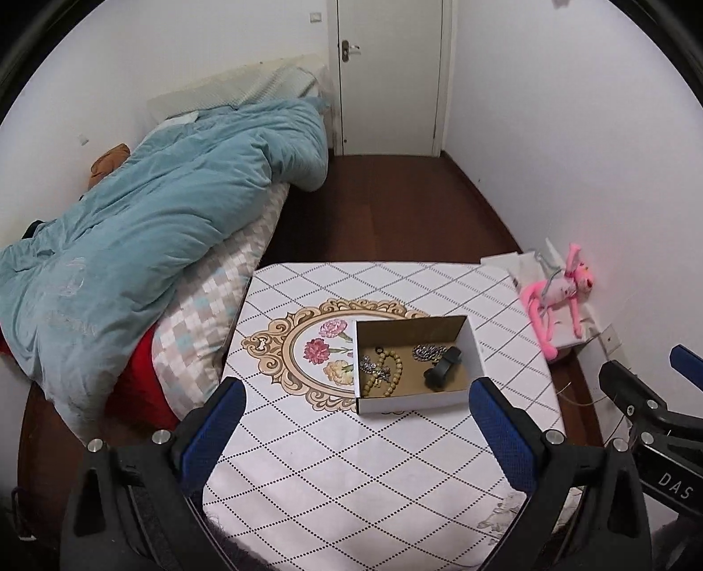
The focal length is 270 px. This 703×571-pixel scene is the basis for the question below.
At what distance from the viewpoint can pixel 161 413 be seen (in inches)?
15.90

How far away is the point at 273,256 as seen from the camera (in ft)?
4.182

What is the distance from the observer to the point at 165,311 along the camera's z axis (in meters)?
0.433

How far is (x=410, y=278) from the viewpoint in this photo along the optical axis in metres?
0.545

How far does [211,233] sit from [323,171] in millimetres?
767

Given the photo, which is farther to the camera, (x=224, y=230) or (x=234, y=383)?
(x=224, y=230)

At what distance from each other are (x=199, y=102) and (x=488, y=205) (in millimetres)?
2283

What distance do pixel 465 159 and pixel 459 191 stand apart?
26.6 cm

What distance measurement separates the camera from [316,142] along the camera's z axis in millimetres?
1223

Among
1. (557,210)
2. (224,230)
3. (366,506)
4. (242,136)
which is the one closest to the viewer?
(366,506)

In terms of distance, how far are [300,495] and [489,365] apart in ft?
1.170

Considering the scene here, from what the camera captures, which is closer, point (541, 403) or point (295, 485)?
point (295, 485)

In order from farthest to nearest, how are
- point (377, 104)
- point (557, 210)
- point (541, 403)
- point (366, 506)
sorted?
1. point (377, 104)
2. point (557, 210)
3. point (541, 403)
4. point (366, 506)

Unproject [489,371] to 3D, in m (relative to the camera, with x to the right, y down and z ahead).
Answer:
(0.229, 0.141, 0.396)

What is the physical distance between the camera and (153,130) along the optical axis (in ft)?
4.771

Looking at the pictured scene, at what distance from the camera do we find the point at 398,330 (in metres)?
0.409

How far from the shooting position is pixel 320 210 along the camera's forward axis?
154.6cm

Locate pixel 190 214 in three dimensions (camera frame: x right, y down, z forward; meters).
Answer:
(-0.322, -0.146, 0.470)

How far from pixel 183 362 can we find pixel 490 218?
64.41 inches

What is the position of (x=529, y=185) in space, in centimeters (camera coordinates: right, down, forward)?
(82.4, -47.8, 101.4)

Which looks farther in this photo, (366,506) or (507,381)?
(507,381)

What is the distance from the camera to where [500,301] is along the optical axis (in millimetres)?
497

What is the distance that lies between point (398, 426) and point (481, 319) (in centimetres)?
25.6
